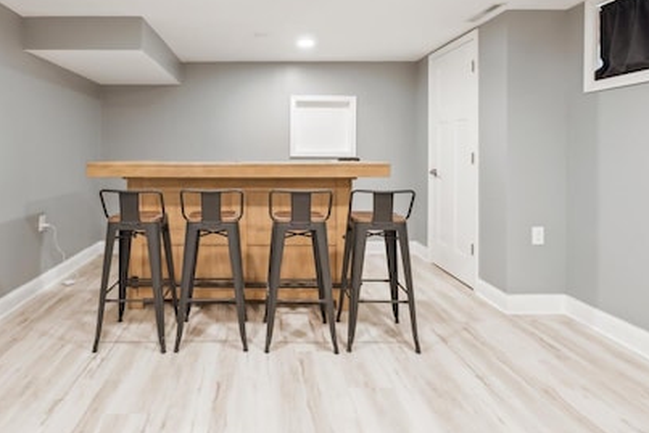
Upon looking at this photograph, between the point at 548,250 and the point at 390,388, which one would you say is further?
the point at 548,250

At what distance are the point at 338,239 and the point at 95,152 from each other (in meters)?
3.16

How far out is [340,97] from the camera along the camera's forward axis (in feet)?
15.9

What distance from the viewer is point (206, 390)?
2.13 m

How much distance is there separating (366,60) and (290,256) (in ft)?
9.25

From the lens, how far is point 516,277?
3.43 meters

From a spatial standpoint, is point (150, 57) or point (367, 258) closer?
point (150, 57)

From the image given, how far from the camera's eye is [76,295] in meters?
3.24

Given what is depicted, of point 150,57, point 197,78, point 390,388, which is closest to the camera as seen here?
point 390,388

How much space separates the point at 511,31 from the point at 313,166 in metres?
1.86

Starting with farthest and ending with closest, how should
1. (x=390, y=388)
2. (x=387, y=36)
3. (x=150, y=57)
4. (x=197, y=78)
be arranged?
(x=197, y=78), (x=387, y=36), (x=150, y=57), (x=390, y=388)

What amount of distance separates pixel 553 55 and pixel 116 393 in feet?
12.0

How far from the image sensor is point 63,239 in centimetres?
360

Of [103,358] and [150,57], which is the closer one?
[103,358]

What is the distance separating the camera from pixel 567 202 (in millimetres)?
3398

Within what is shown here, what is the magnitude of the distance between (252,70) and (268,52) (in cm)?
53

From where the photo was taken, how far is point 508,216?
3.37 metres

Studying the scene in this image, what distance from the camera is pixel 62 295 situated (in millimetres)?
3210

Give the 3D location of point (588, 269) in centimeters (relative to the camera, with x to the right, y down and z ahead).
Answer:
(178, 33, 327)

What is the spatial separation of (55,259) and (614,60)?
179 inches

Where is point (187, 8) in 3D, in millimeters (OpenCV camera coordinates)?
(-1026, -1561, 2769)

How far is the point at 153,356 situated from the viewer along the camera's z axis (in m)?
2.40

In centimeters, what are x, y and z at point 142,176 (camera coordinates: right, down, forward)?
(-127, -28, 265)
